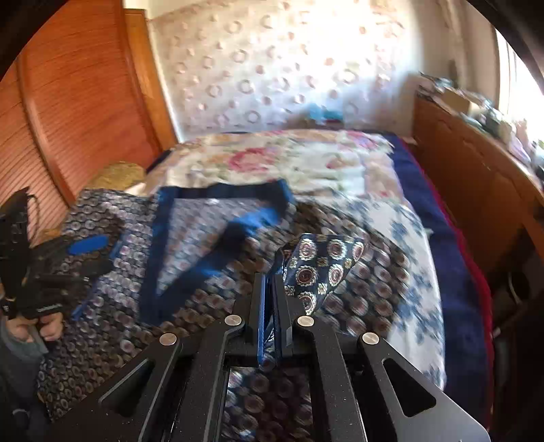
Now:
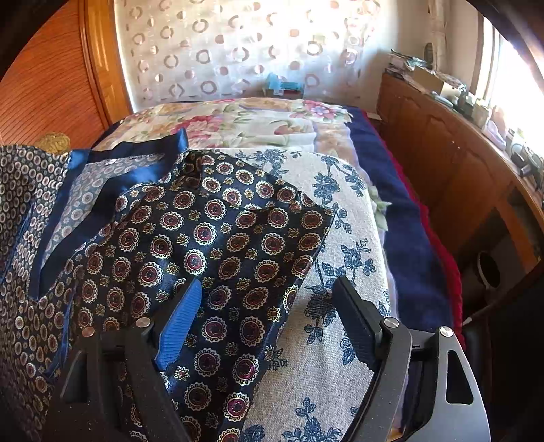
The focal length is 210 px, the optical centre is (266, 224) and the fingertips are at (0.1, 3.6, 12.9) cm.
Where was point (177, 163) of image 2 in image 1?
[289, 211]
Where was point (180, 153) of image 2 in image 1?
[289, 203]
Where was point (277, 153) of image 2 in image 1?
[362, 204]
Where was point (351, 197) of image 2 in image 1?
[415, 239]
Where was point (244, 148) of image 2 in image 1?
[329, 195]
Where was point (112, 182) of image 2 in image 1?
[234, 226]
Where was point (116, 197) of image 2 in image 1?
[242, 238]
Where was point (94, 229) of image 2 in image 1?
[220, 264]
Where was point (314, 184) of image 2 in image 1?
[391, 230]
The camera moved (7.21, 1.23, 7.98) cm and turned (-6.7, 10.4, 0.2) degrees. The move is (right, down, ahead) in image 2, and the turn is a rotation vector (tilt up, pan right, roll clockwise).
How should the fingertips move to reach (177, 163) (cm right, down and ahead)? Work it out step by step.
Same point in image 1: (289, 211)
Lens distortion: too large to triangulate
Estimated depth: about 16.9 cm
Right of the camera: about -7.9 cm
Down from the camera: about -5.5 cm
From the fingertips = (right, down, depth) - fingertips = (-7.9, -5.5, 16.9) - (0.1, 3.6, 12.9) = (-8.0, -9.1, 4.0) cm
Is that point where the fingertips would close? no
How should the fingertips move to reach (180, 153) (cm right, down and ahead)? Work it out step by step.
Same point in image 1: (289, 203)
Lens distortion: too large to triangulate
Estimated depth: about 17.9 cm
Right of the camera: about -8.1 cm
Down from the camera: about -6.7 cm
From the fingertips = (right, down, depth) - fingertips = (-8.1, -6.7, 17.9) - (0.1, 3.6, 12.9) = (-8.2, -10.3, 5.0) cm
Is that point where the fingertips would close? no
